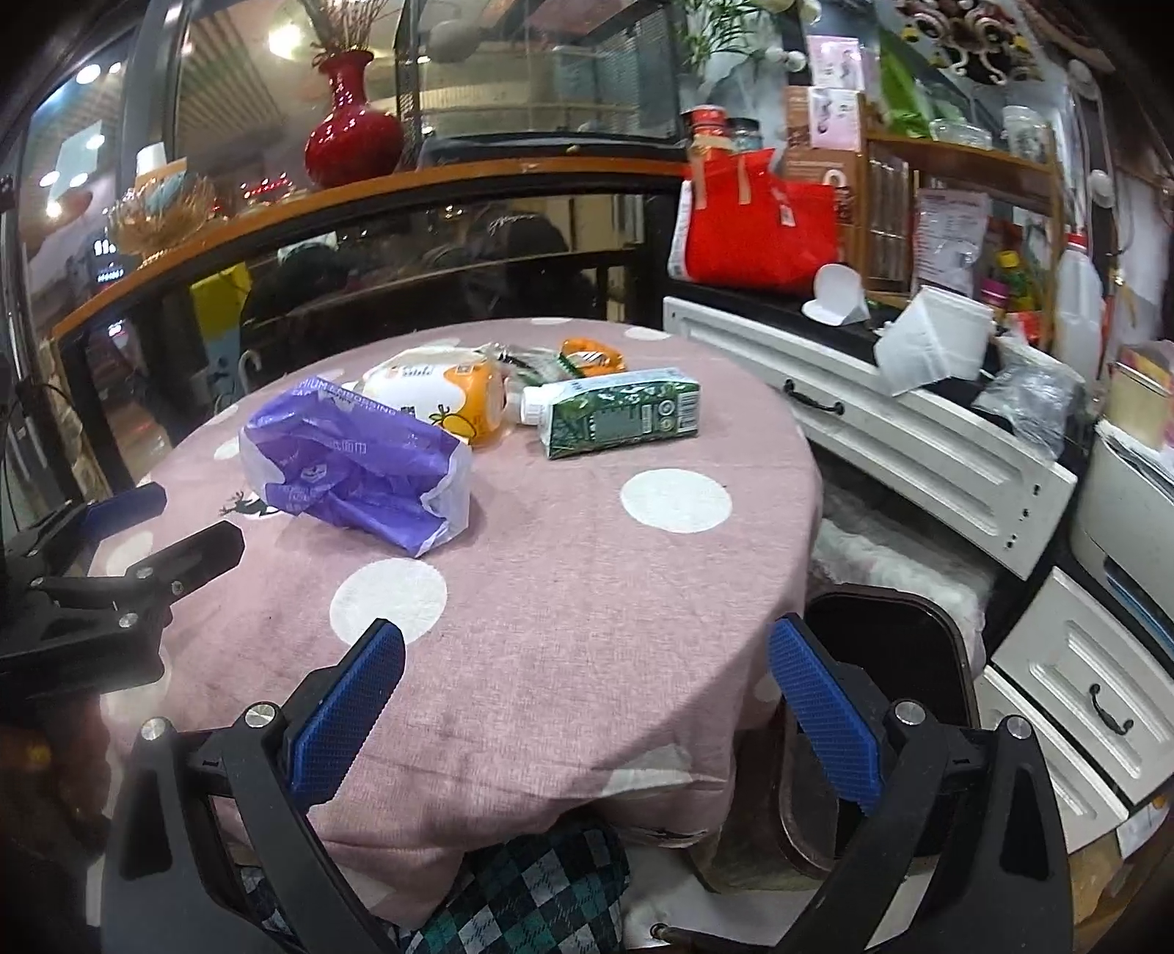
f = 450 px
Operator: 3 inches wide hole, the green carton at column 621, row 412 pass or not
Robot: yes
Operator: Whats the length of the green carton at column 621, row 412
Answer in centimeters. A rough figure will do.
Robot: 12 centimeters or so.
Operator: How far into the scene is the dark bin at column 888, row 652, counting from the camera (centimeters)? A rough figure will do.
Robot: Its depth is about 42 centimeters.
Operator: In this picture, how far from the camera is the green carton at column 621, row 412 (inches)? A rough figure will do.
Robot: It's 13 inches away.
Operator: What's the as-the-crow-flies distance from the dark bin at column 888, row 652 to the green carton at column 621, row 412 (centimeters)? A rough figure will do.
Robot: About 42 centimeters apart.
